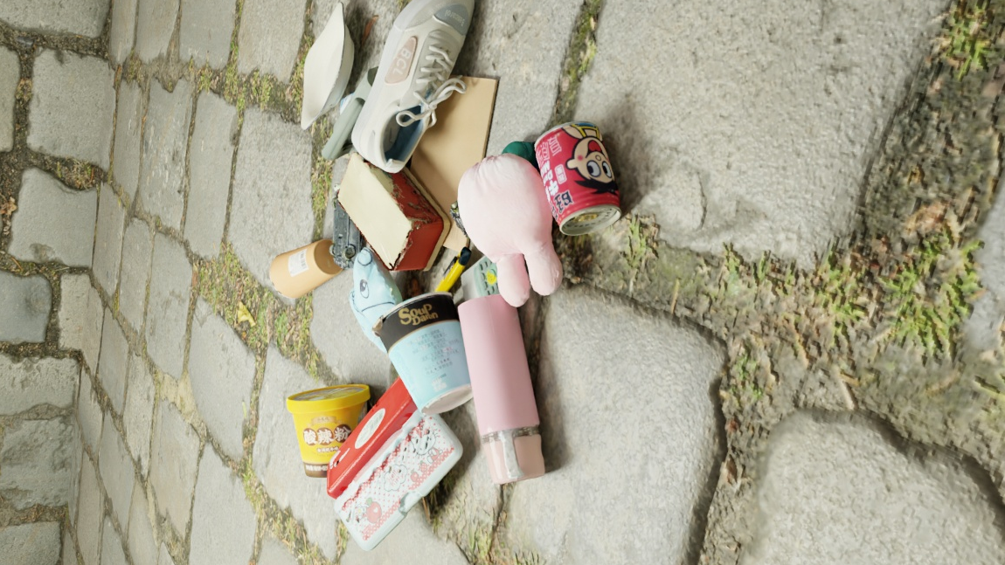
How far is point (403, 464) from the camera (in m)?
0.98
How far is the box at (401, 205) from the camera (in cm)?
103.5
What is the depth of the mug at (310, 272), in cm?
126.6
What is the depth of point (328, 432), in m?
1.09
